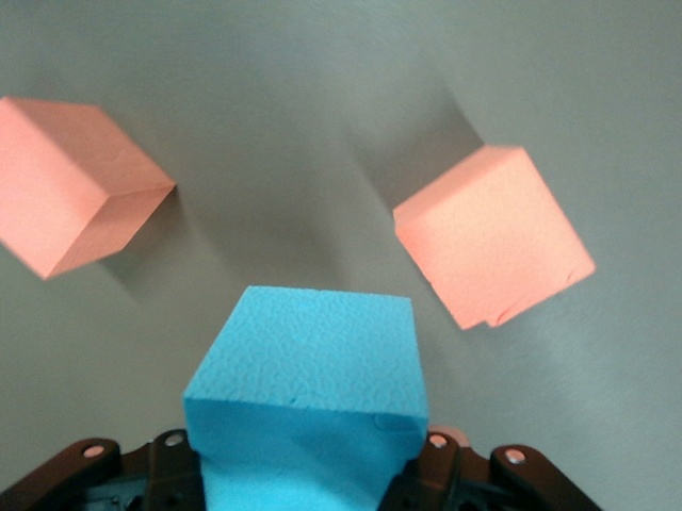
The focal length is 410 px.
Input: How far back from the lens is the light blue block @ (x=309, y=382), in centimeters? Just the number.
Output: 10.3
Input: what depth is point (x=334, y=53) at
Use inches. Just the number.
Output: 8.4
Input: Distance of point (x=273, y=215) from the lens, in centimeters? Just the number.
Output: 24.1
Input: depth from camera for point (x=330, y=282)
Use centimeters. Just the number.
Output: 24.9
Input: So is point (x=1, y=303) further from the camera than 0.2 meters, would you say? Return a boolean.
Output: true
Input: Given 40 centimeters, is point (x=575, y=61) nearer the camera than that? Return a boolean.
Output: true
